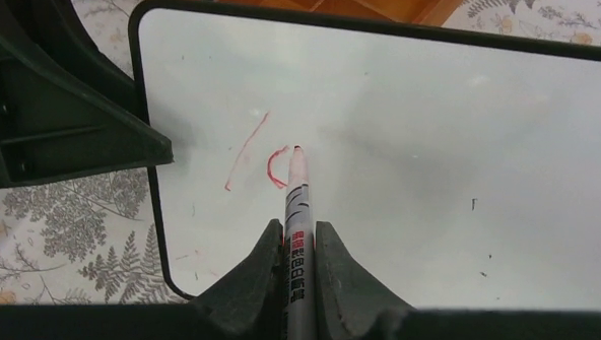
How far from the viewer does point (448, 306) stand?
25.3cm

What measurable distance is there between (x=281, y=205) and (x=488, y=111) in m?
0.12

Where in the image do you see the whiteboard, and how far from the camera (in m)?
[499, 113], 0.193 m

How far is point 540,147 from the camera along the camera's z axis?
194 mm

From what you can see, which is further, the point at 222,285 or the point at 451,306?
the point at 451,306

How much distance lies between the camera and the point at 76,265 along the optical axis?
14.30 inches

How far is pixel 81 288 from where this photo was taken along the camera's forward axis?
35.4 cm

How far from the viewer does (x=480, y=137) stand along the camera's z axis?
20.1 cm

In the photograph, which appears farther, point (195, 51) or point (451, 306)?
point (451, 306)

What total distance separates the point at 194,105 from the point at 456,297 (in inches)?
7.27

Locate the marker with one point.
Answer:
(297, 234)

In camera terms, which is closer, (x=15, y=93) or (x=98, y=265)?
(x=15, y=93)

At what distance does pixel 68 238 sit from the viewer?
0.37 m

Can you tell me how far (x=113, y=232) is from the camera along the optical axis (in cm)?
37.4

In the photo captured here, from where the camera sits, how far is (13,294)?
355 millimetres

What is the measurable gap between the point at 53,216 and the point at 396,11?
38.3 cm

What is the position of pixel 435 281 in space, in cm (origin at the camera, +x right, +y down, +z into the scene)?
(7.7, 6.4, 24.8)

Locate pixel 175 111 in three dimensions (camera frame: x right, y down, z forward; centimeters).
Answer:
(-7.2, -3.4, 25.4)

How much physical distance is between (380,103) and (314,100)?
3.3 centimetres
